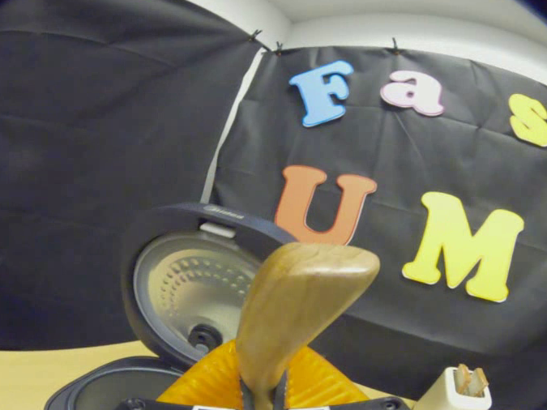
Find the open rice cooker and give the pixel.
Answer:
(117,399)

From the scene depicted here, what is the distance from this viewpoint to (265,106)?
112.0cm

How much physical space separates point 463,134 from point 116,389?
1115 mm

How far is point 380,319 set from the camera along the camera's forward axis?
25.98 inches

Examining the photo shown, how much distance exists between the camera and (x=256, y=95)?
1155 millimetres

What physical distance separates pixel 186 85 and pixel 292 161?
2.026 feet

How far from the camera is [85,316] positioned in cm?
83.9

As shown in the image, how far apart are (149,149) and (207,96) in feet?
1.375

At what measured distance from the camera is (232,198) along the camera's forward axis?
1036mm

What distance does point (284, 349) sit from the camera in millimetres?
83

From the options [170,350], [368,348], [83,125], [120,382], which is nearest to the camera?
[120,382]

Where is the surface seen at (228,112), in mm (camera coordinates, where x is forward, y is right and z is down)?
(1194, -210, -522)

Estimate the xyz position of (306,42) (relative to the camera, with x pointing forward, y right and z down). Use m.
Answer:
(1.211, 0.205, -1.069)

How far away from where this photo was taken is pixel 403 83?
2.758 feet

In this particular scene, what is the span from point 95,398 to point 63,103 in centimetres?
119.0

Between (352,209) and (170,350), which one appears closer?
(170,350)

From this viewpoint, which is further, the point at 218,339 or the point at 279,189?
the point at 279,189

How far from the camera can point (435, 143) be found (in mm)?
738

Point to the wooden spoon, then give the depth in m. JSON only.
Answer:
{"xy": [304, 302], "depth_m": 0.080}
